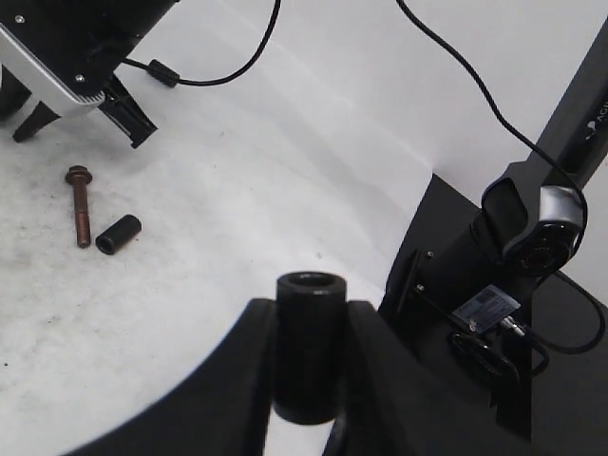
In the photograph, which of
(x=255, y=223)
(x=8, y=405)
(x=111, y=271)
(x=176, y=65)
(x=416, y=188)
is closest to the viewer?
(x=8, y=405)

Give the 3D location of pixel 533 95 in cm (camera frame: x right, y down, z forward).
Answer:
(31.9, -15.7, 66.1)

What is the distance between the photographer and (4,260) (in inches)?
12.60

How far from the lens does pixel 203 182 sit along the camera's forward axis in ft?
1.544

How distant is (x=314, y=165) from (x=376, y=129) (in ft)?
0.686

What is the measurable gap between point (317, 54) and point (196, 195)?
407 mm

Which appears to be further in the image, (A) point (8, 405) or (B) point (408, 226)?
(B) point (408, 226)

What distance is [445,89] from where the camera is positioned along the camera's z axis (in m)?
0.707

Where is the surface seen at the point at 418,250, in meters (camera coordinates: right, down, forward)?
(0.140, 0.052, 0.578)

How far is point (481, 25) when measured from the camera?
643 mm

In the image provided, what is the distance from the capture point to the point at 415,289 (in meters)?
0.514

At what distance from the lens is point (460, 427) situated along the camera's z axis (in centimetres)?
6.6

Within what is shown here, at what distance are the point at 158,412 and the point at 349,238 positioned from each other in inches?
18.26

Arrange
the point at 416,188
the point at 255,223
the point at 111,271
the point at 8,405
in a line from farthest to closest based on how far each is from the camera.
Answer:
the point at 416,188, the point at 255,223, the point at 111,271, the point at 8,405

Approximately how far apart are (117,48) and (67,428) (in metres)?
0.239

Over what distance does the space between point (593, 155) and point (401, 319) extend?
0.226m

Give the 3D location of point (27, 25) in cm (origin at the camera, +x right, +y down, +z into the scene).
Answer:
(-15.9, -10.5, 27.2)

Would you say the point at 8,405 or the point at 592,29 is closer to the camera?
the point at 8,405

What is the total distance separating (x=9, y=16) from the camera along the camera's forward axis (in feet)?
0.872

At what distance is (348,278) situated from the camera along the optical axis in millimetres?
479

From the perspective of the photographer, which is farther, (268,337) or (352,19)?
(352,19)

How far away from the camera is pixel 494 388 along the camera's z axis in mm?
474

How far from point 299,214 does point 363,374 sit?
42.4 cm
